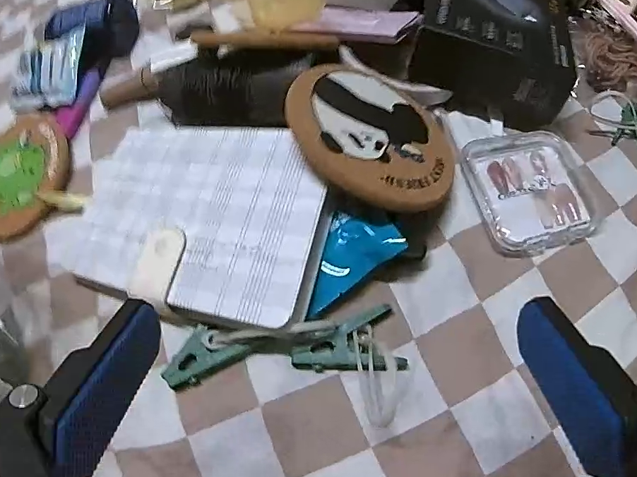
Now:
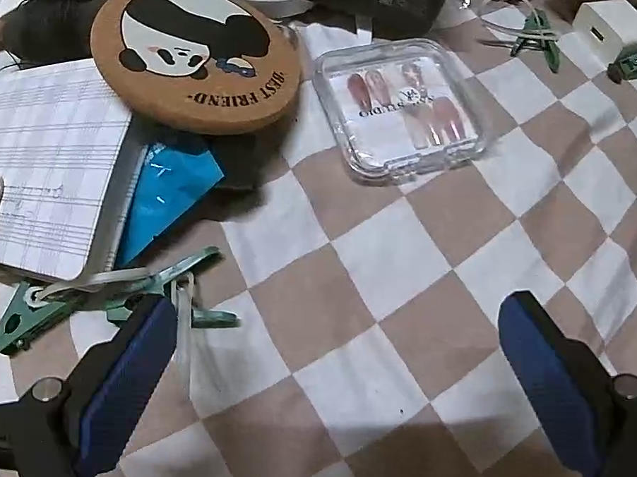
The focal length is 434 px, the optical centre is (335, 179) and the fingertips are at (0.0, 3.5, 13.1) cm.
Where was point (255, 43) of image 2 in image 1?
[418, 131]
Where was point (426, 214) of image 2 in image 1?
[552, 281]
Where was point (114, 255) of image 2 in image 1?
[307, 308]
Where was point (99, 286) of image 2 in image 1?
[293, 334]
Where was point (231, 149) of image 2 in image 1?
[408, 224]
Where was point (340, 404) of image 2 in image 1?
[485, 432]
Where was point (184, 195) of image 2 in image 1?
[368, 259]
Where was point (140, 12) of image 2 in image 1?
[326, 96]
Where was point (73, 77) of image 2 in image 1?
[254, 144]
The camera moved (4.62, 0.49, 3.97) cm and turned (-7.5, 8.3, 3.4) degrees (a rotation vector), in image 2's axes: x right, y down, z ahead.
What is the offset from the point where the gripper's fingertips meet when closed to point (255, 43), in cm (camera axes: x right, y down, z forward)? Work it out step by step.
Same point in image 1: (418, 131)
Lens distortion: small
With the camera's turn undone = (418, 131) rotated by (7.5, -8.3, -3.4) degrees = (351, 70)
Disparity in x = 351 - 255 = 96 px
Pixels from centre = 351 - 335 = 16 px
Depth = (focal length × move right - pixels from centre × move ahead) / disparity = (434 × 4.62 - 16 × 3.97) / 96 = (2005.08 - 63.52) / 96 = 1941.56 / 96 = 20.2 cm
Right of the camera ≈ -4.0 cm
Down from the camera ≈ -6.7 cm
Offset = (right, down, depth) - fingertips = (-4.0, -6.7, 20.2) - (0.0, 3.5, 13.1) = (-4.0, -10.2, 7.1) cm
Between the fingers? no
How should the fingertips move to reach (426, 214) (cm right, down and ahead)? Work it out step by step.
Same point in image 1: (552, 281)
Lens distortion: too large to triangulate
Estimated depth ≈ 18.4 cm
Right of the camera = (x - centre x) × depth / focal length = (426 - 335) × 18.4 / 434 = 3.9 cm
Down from the camera = (y - centre y) × depth / focal length = (214 - 179) × 18.4 / 434 = 1.5 cm
Offset = (right, down, depth) - fingertips = (3.9, 1.5, 18.4) - (0.0, 3.5, 13.1) = (3.9, -2.0, 5.3) cm
Between the fingers? no
